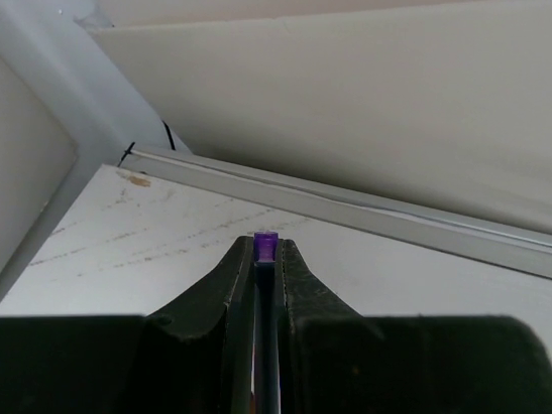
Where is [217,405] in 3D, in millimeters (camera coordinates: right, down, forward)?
(-10, 32, 65)

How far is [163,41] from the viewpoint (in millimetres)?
347

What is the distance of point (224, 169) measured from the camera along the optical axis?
0.432 meters

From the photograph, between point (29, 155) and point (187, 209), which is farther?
point (29, 155)

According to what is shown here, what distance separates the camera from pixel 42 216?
1.612 feet

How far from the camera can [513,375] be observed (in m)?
0.031

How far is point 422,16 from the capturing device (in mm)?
211

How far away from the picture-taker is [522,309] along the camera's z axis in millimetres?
291

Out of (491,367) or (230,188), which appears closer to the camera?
(491,367)

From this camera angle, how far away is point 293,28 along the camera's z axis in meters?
0.261

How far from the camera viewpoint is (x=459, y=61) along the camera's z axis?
22.3cm

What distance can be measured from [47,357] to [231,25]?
11.54 inches

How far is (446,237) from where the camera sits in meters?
0.342

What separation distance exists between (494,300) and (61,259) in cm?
38.9

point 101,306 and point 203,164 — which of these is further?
point 203,164

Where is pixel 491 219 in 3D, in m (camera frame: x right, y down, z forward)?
(0.194, 0.011, 0.349)

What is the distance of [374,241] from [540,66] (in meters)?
0.181

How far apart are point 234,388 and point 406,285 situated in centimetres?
27.1

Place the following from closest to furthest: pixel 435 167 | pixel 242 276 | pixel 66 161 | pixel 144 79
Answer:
1. pixel 242 276
2. pixel 435 167
3. pixel 144 79
4. pixel 66 161

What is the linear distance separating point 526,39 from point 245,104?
0.233 metres

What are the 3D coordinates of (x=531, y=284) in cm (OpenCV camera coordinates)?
(19.7, 6.0, 30.0)

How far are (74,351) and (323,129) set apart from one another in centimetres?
32.6

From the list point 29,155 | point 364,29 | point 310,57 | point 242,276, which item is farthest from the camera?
point 29,155
